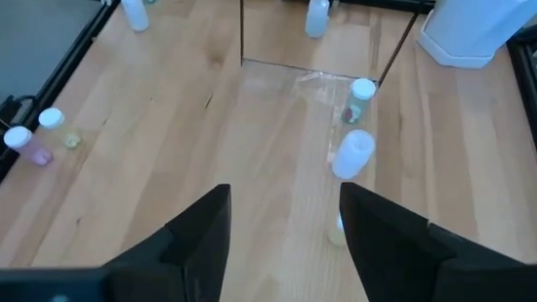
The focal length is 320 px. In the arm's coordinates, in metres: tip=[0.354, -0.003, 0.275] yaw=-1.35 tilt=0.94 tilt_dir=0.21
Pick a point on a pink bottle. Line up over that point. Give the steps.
Pink bottle: pixel (20, 141)
Where the gripper would land: (268, 294)
Offset right in the image: about -0.297 m
Offset up in the image: about 0.163 m
Image right, in the arm's axes = (cos(yaw), sin(yaw)) = (cos(-1.35), sin(-1.35)) = (0.219, -0.976)
Image up, in the arm's axes = (-sin(yaw), cos(yaw)) = (0.976, 0.219)
Move = offset right * image right + offset up * image up = -0.297 * (0.219, -0.976) + 0.163 * (0.976, 0.219) = (0.094, 0.326) m
Goal = tip + move = (0.354, -0.003) + (0.094, 0.326) = (0.448, 0.323) m
Distance to move = sqrt(0.094^2 + 0.326^2) = 0.339 m
Lined up before the move (within 0.02 m)? 0.339 >= 0.02, so no
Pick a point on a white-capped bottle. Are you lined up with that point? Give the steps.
White-capped bottle: pixel (51, 116)
Where the gripper would land: (268, 294)
Offset right in the image: about -0.271 m
Offset up in the image: about 0.198 m
Image right, in the arm's axes = (cos(yaw), sin(yaw)) = (cos(-1.35), sin(-1.35)) = (0.219, -0.976)
Image up, in the arm's axes = (-sin(yaw), cos(yaw)) = (0.976, 0.219)
Move = offset right * image right + offset up * image up = -0.271 * (0.219, -0.976) + 0.198 * (0.976, 0.219) = (0.134, 0.308) m
Goal = tip + move = (0.354, -0.003) + (0.134, 0.308) = (0.488, 0.305) m
Distance to move = sqrt(0.134^2 + 0.308^2) = 0.336 m
Lined up (within 0.02 m)? 0.336 >= 0.02, so no
